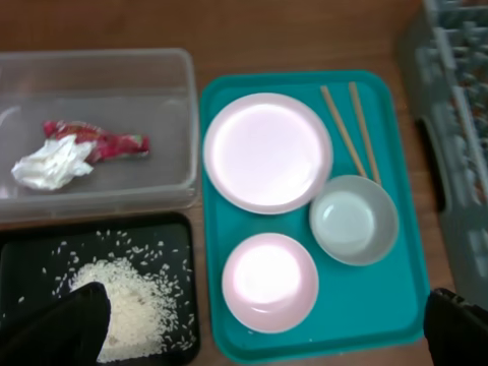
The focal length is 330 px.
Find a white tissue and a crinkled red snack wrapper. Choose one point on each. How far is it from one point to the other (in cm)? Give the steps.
White tissue: pixel (47, 169), depth ≈ 41.7 cm
Crinkled red snack wrapper: pixel (115, 145), depth ≈ 45.3 cm
Offset in the image plane ≈ 7.9 cm
Depth offset = 45.3 − 41.7 = 3.6 cm
Total distance = √(offset in the image plane² + depth offset²) = √(7.9² + 3.6²) = 8.7 cm
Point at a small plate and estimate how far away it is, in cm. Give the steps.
Pixel: (268, 148)
Opposite edges: (267, 93), (267, 214)
Size in the image = 214 − 93 = 121 px
Real size ≈ 18.3 cm
Depth = focal length × real size / size in the image = 330 × 18.3 / 121 = 49.9 cm
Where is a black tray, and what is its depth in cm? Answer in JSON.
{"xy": [10, 255], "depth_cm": 43.0}
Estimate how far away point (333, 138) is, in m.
0.517
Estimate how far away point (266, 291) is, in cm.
44.8
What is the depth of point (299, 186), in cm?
48.8
